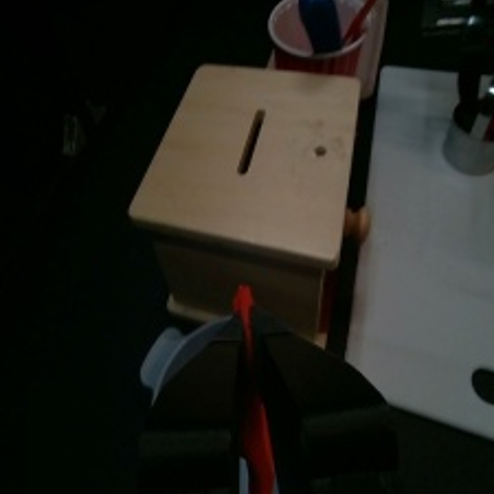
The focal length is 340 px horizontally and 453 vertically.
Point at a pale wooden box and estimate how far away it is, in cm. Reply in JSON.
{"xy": [255, 174], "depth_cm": 26.3}
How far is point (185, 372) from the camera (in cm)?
9.4
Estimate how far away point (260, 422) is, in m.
0.119
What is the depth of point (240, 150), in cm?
27.8
